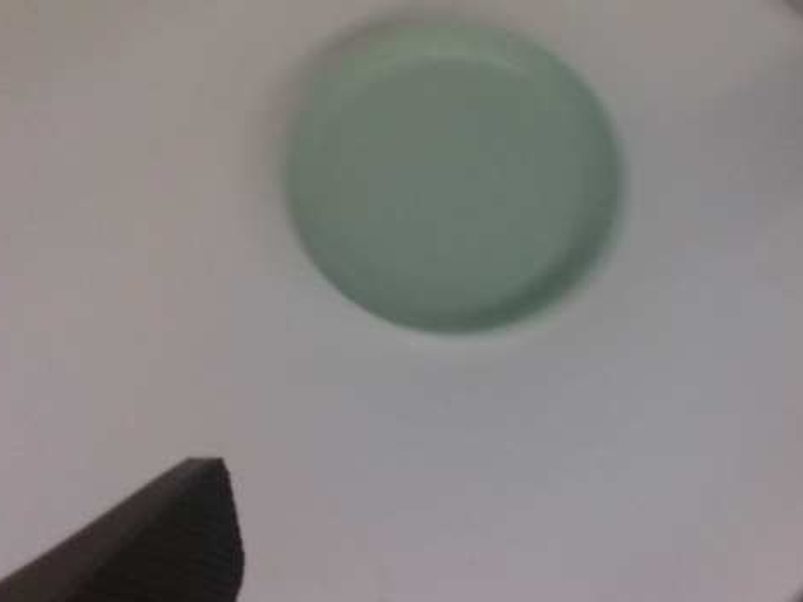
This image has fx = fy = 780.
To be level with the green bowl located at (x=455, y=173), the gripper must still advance 346 millimetres.
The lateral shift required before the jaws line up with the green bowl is 32 millimetres left.
